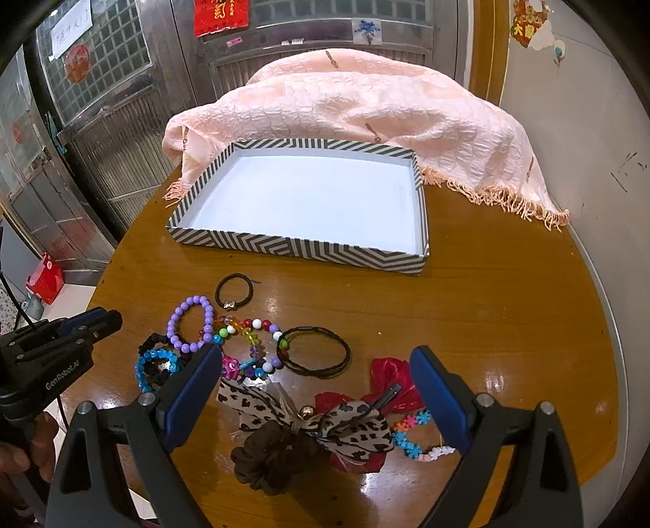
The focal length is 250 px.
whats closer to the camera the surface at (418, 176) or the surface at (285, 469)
the surface at (285, 469)

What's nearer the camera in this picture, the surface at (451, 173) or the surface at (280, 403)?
the surface at (280, 403)

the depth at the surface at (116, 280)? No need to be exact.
301 mm

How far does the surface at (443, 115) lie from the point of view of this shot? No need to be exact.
292 mm

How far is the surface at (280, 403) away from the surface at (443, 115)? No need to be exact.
439 mm

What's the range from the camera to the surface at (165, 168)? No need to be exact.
809 mm

